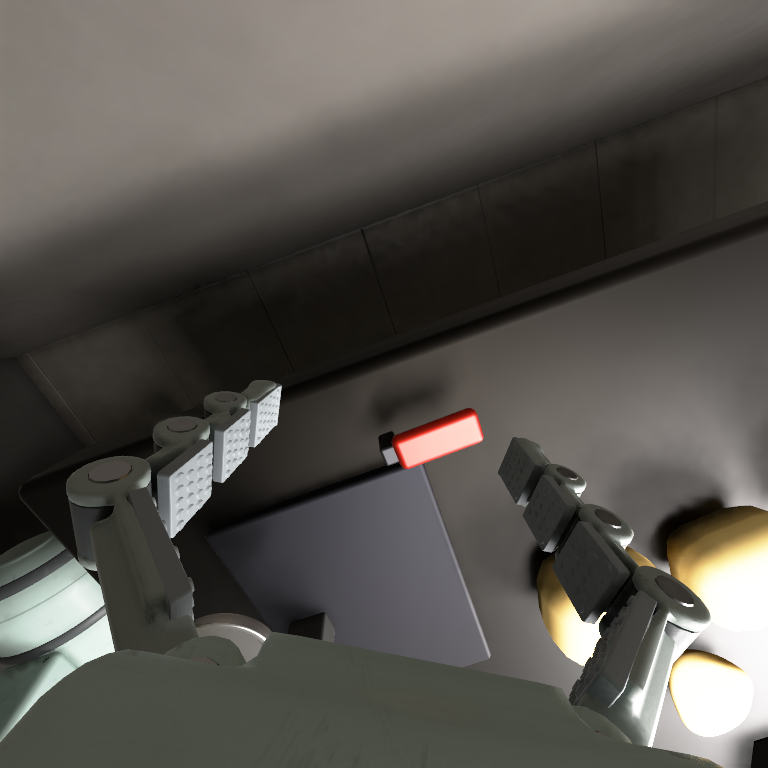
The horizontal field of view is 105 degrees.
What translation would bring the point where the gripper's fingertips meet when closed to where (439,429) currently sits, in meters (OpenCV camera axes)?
(0.044, 0.017, 0.111)

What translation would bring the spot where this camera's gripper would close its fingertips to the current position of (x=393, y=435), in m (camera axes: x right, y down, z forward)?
(0.004, 0.027, 0.138)

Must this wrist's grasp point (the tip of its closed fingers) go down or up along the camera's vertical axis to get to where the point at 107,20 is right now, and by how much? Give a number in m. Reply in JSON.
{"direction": "up", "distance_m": 0.230}

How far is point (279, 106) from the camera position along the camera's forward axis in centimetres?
28.3

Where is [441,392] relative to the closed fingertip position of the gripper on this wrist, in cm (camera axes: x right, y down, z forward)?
(5.7, -1.4, 16.7)

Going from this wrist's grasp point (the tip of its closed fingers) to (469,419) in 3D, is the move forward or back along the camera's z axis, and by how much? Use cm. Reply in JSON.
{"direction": "forward", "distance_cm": 11.0}

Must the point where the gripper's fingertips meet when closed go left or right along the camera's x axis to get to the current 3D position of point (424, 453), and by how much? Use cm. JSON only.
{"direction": "right", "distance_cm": 3.2}

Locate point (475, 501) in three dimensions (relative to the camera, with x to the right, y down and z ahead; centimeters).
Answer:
(11.3, 14.5, 36.2)

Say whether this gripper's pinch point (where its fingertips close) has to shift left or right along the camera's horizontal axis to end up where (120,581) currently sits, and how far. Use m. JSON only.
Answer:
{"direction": "left", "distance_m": 0.055}

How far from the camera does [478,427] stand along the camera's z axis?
262 mm

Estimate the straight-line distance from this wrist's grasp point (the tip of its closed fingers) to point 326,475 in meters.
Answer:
0.216

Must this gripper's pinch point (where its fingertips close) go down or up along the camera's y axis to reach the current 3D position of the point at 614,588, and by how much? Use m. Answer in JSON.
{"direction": "down", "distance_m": 0.033}

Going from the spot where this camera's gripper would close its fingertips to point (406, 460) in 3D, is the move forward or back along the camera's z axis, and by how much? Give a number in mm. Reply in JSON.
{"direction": "forward", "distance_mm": 117}

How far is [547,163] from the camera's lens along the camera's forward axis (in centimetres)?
94.6

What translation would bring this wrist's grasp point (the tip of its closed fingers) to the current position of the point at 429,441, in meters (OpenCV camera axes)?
(0.036, 0.028, 0.113)

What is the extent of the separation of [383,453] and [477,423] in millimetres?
89

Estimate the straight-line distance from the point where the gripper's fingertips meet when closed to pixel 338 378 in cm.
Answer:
16.6

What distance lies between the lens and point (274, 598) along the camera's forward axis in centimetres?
36.0

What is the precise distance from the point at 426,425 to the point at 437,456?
3.1cm

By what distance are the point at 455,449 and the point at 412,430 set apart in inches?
1.71
